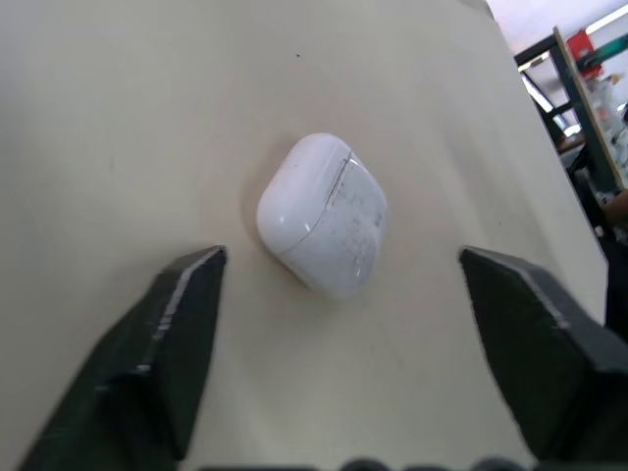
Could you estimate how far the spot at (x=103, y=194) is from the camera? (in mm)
Looks like 89 mm.
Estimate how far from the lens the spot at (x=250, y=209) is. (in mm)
The camera is 117 mm from the spot at (x=250, y=209).
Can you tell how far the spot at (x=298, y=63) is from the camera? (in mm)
It's roughly 162 mm from the lens.
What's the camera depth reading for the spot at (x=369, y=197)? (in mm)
Somewhere near 133 mm.
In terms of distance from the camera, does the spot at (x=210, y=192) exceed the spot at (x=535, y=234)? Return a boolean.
false
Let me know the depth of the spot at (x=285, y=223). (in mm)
The depth is 110 mm.
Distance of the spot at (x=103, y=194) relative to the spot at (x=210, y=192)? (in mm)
Roughly 28 mm in a straight line.
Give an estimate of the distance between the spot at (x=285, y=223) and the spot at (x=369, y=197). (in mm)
Roughly 37 mm in a straight line.
